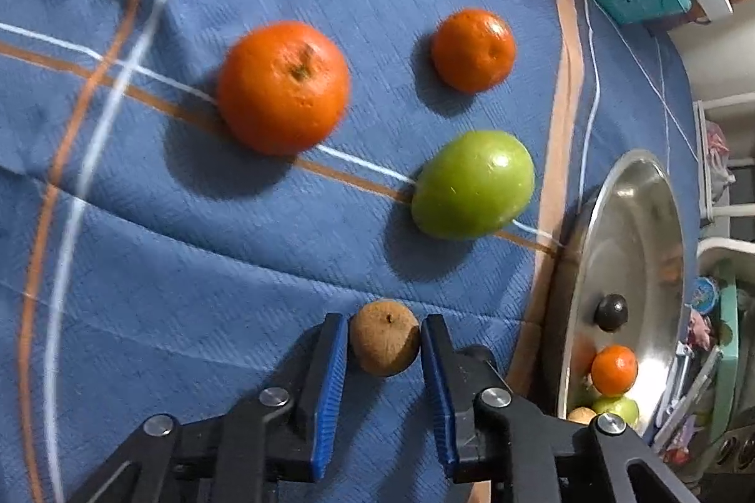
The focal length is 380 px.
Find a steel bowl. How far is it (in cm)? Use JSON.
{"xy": [624, 247], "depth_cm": 25.2}
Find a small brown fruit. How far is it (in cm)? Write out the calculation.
Location: (384, 340)
Endpoints: (384, 299), (384, 376)
Size in pixels = 376 - 299 = 77 px
Physical size ≈ 2.6 cm
Depth = focal length · physical size / size in pixels = 380 · 2.6 / 77 = 12.8 cm
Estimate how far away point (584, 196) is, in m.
0.21
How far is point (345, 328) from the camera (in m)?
0.12
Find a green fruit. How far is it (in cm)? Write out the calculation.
Location: (478, 182)
Endpoints: (438, 153), (507, 224)
Size in pixels = √((507 - 438)² + (224 - 153)²) = 99 px
Physical size ≈ 3.6 cm
Depth = focal length · physical size / size in pixels = 380 · 3.6 / 99 = 13.8 cm
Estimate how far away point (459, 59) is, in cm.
14.0
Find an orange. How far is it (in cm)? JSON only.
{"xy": [284, 78], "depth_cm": 9.1}
